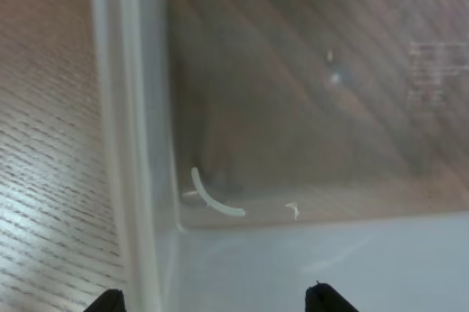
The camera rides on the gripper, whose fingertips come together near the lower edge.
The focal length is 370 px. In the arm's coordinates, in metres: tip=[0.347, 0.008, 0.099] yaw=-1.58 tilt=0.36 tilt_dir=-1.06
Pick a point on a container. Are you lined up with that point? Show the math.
Container: pixel (345, 107)
Where the gripper would land: (163, 180)
Offset right in the image ≈ 0.108 m
Offset up in the image ≈ 0.037 m
Image right, in the arm's axes = (cos(yaw), sin(yaw)) = (cos(-1.58), sin(-1.58)) = (-0.009, -1.000)
Image up, in the arm's axes = (-sin(yaw), cos(yaw)) = (1.000, -0.009)
Move = offset right × image right + offset up × image up = 0.108 × (-0.009, -1.000) + 0.037 × (1.000, -0.009) = (0.036, -0.108) m
New position = tip + move = (0.347, 0.008) + (0.036, -0.108) = (0.383, -0.100) m
Length of the move = √(0.036² + (-0.108)²) = 0.114 m
Lined up (within 0.02 m)? 0.114 ≥ 0.02, so no
